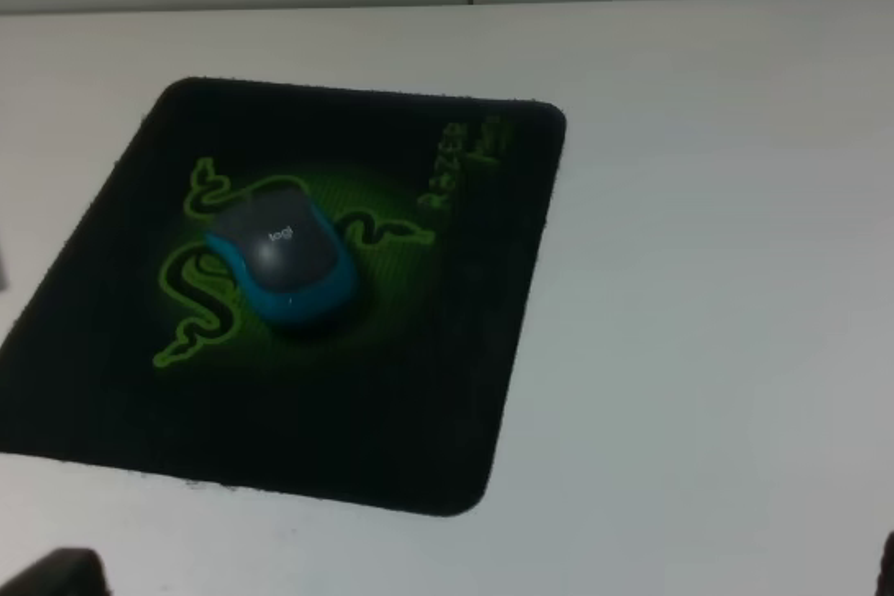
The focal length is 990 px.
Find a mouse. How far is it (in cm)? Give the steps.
Position in the image: (285, 252)
Edge pixels: (246, 200), (327, 315)
Span in pixels = √((327 - 246)² + (315 - 200)²) = 141 px
Real span ≈ 7.1 cm
Distance = focal length × real span / span in pixels = 990 × 7.1 / 141 = 49.9 cm
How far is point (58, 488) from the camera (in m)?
0.44
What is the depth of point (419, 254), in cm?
50.8
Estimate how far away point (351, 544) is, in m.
0.41
